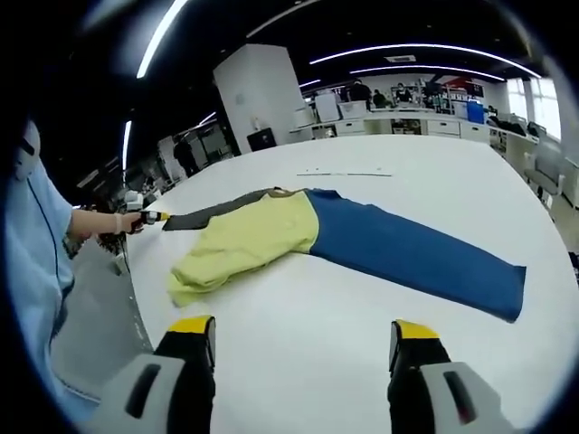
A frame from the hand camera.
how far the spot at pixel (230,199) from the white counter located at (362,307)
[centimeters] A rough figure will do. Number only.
54
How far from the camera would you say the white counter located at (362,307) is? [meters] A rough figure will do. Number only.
0.18
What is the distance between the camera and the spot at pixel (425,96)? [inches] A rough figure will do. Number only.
132
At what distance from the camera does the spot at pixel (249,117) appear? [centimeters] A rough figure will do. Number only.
258
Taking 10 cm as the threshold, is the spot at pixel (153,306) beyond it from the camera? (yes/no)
Yes
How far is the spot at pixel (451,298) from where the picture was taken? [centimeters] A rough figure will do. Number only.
15
